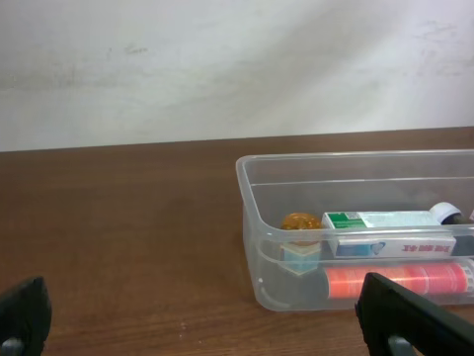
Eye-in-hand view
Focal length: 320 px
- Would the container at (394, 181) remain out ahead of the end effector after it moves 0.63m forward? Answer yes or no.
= no
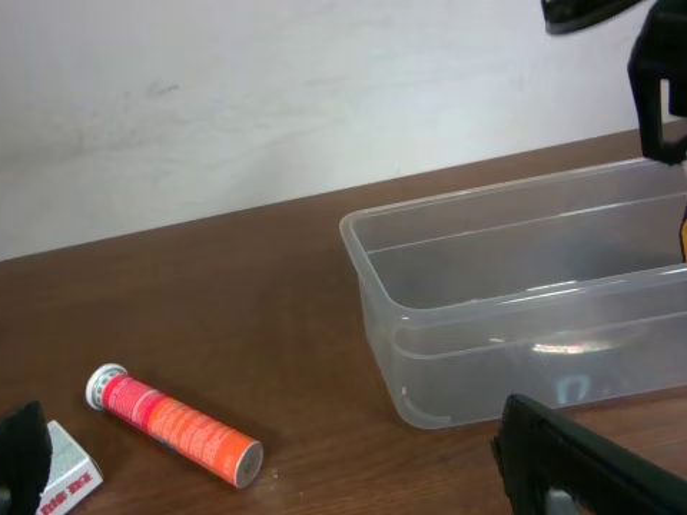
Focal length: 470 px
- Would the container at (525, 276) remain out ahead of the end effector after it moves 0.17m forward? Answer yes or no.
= yes
